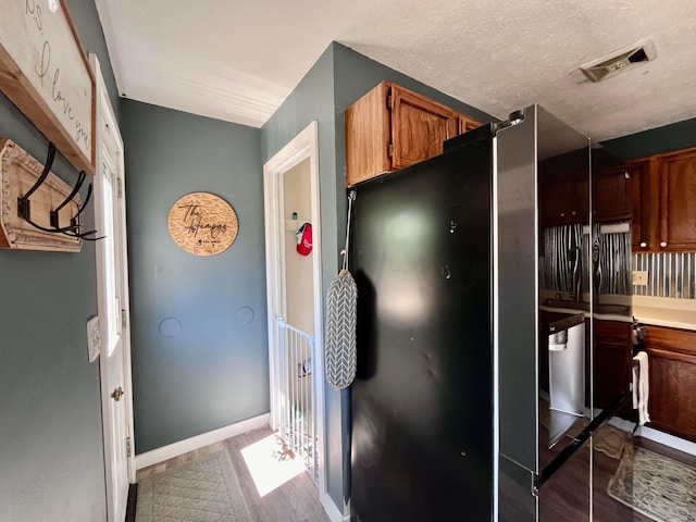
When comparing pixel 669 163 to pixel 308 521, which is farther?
pixel 669 163

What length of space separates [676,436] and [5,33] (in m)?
3.99

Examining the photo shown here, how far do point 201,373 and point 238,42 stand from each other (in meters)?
2.25

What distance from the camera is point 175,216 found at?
2.07 metres

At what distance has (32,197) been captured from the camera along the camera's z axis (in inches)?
20.3

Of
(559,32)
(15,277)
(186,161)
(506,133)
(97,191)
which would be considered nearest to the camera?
(15,277)

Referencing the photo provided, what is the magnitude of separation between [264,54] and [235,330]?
197cm

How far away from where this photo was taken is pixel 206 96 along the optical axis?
1.92 m

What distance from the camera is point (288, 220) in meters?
2.65

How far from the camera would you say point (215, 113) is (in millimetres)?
2150

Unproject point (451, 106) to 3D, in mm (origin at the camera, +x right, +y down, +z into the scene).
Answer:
(781, -1165, 2061)

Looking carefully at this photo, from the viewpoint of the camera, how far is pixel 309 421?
2355 mm

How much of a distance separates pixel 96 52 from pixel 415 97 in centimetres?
144

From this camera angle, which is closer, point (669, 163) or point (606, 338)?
point (606, 338)

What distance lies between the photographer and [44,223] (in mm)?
575

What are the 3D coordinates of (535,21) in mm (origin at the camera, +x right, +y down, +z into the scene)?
(902, -1153, 1318)

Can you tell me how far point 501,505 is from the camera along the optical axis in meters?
0.83

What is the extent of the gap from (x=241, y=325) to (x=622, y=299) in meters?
2.44

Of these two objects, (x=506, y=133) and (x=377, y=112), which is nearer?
(x=506, y=133)

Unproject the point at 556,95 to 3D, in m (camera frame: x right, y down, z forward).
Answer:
(1.49, -1.19, 1.96)

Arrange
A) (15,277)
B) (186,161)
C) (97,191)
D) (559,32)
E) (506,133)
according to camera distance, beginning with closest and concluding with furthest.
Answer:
(15,277) → (506,133) → (97,191) → (559,32) → (186,161)

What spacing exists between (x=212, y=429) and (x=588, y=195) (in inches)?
110

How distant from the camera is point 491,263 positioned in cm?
83
